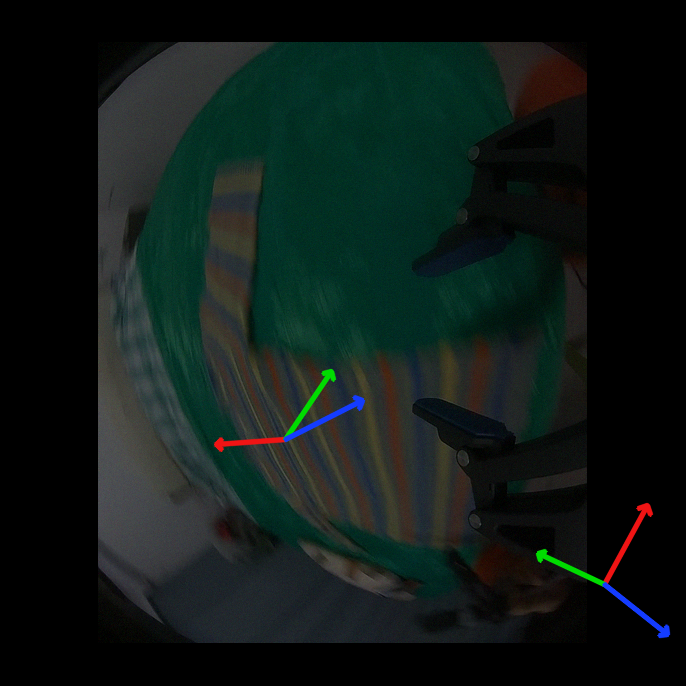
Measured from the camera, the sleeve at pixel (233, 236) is 23.9 cm away.
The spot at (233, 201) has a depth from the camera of 22.0 cm.
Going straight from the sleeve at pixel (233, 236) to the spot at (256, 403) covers 25.0 cm.
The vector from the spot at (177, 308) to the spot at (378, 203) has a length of 48.4 cm.
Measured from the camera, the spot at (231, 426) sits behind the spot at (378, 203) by 30.1 cm.
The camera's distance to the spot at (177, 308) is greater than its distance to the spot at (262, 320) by 14.2 cm.
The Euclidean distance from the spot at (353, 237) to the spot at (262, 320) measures 15.2 cm.
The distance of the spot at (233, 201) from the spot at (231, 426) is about 45.8 cm.
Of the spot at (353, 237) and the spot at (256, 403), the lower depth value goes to the spot at (353, 237).
